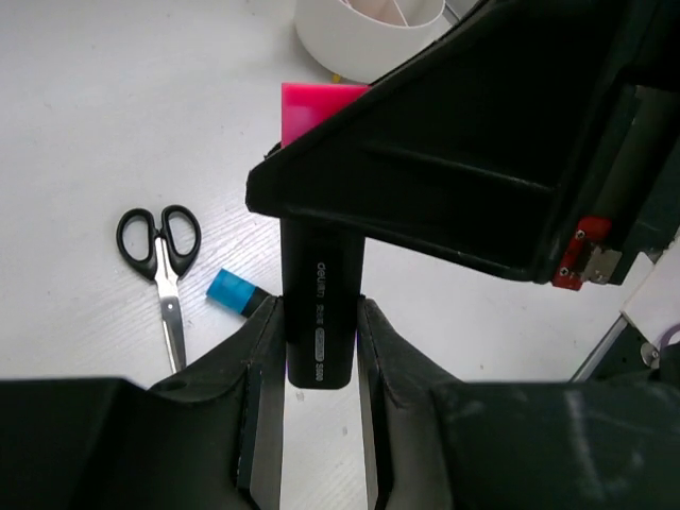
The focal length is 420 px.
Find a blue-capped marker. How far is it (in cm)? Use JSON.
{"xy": [235, 292], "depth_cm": 33.0}
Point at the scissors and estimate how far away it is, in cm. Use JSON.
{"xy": [164, 265], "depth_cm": 33.0}
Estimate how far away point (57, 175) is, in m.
0.333
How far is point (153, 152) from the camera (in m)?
0.366
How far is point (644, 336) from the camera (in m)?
0.471
